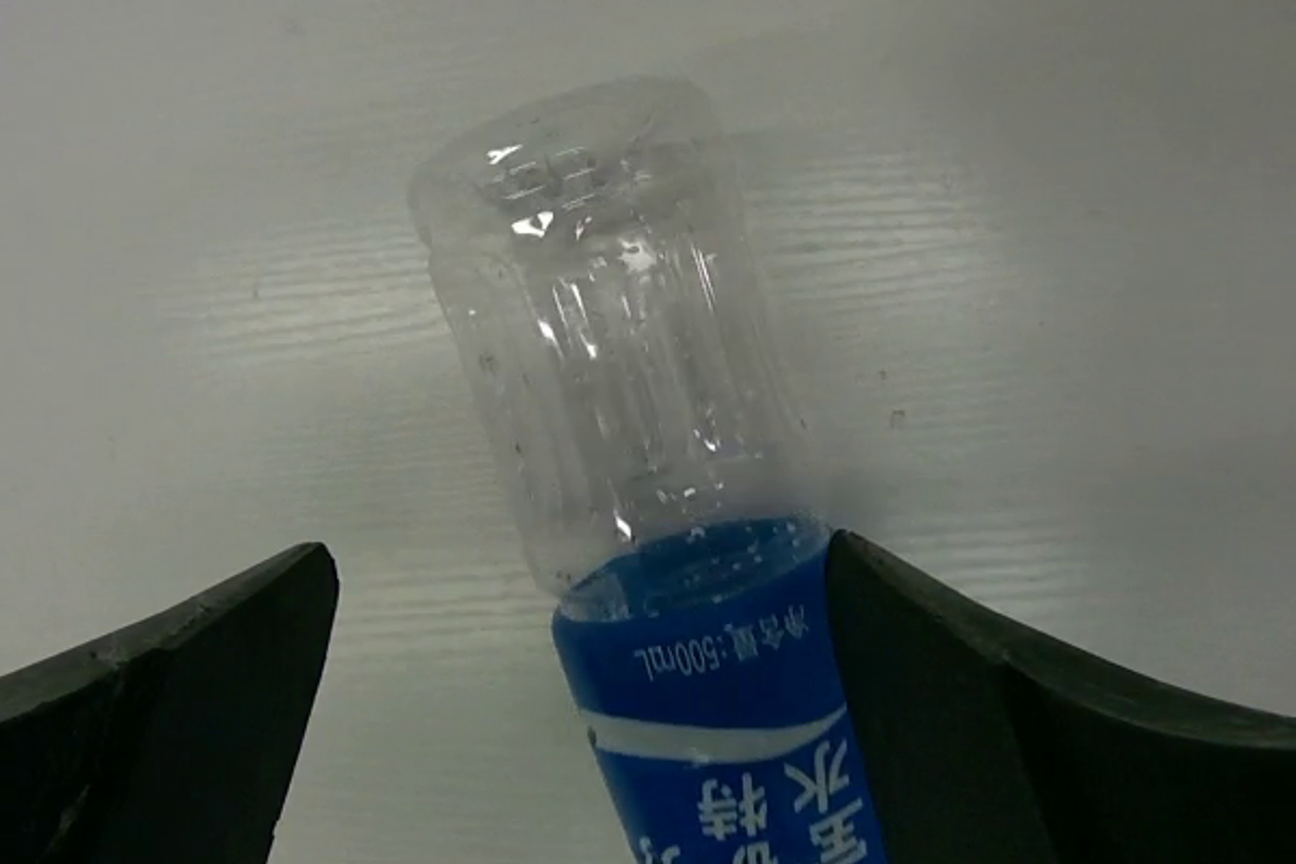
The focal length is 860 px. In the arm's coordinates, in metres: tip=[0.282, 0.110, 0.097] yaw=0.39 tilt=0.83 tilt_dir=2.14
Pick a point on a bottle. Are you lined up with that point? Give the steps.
Bottle: at (649, 465)
Spot straight below the gripper: (635, 509)
Offset right in the image ≈ 0.002 m
Offset up in the image ≈ 0.011 m
Image right, in the arm's axes = (cos(yaw), sin(yaw)) = (cos(0.39), sin(0.39)) = (0.925, 0.380)
Image up, in the arm's axes = (-sin(yaw), cos(yaw)) = (-0.380, 0.925)
Move = offset right · image right + offset up · image up = 0.002 · (0.925, 0.380) + 0.011 · (-0.380, 0.925) = (-0.002, 0.011) m
New position = tip + move = (0.282, 0.110) + (-0.002, 0.011) = (0.280, 0.121) m
Length of the move = √((-0.002)² + 0.011²) = 0.011 m
Lined up (within 0.02 m)? 0.011 < 0.02, so yes
